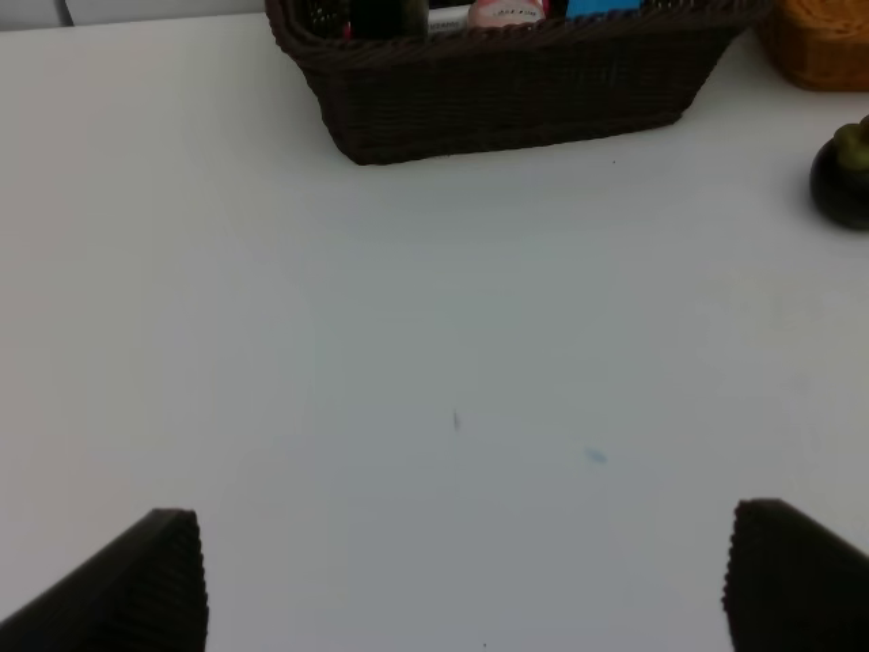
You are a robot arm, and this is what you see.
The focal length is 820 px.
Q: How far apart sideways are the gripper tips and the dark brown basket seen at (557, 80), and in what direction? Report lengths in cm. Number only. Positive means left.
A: -6.6
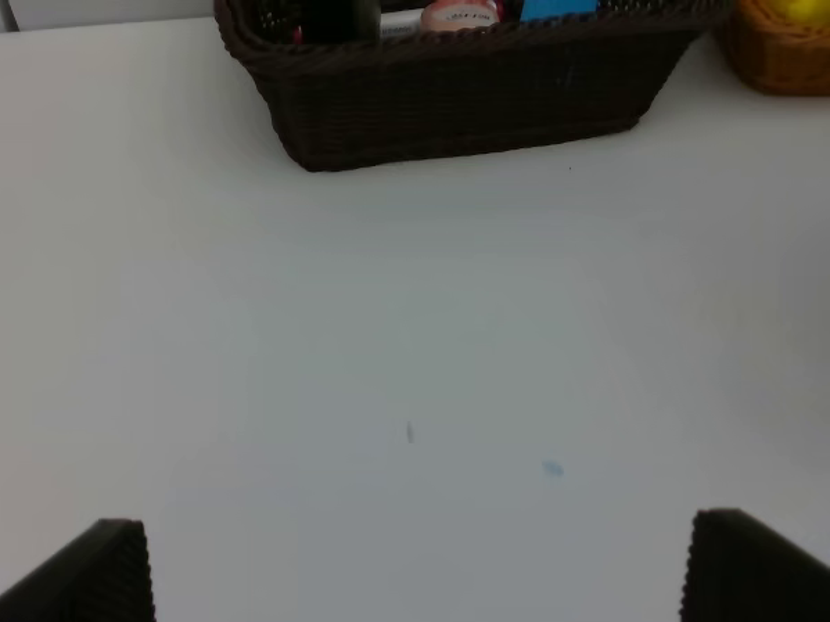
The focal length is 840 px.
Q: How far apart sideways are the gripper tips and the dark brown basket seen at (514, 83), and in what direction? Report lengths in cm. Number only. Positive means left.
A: -6.8
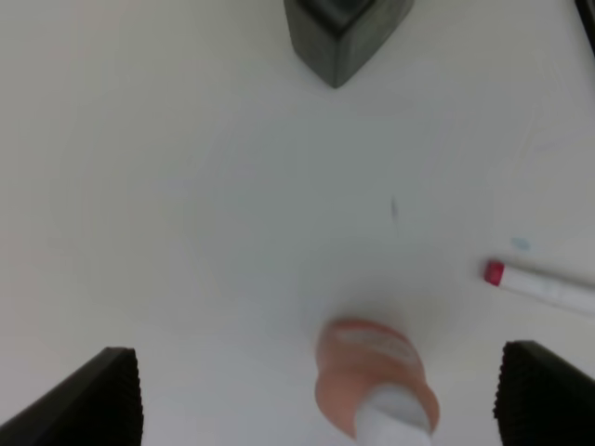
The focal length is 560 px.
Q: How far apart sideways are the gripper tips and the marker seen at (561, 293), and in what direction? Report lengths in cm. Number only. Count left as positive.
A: -13.3
